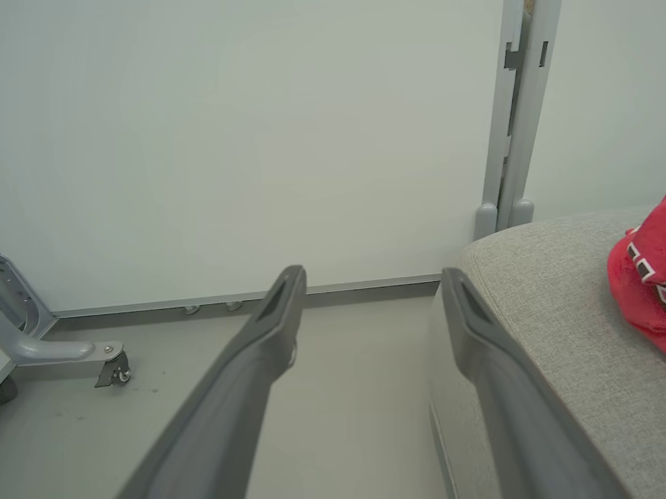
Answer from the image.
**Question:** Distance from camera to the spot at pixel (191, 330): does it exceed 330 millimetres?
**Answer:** yep

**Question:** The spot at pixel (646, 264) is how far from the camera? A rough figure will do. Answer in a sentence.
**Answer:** That's 179 millimetres.

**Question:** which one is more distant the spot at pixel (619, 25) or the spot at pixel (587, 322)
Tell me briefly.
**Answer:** The spot at pixel (619, 25), I'd say.

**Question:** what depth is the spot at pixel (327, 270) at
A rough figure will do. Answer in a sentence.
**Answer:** I'd estimate 703 millimetres.

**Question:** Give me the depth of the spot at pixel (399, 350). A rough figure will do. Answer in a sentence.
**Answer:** That's 646 millimetres.

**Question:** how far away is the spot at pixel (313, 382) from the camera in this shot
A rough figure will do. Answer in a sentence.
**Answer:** The camera is 621 millimetres from the spot at pixel (313, 382).

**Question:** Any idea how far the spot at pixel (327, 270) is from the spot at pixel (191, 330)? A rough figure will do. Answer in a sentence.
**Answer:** It's about 345 millimetres.

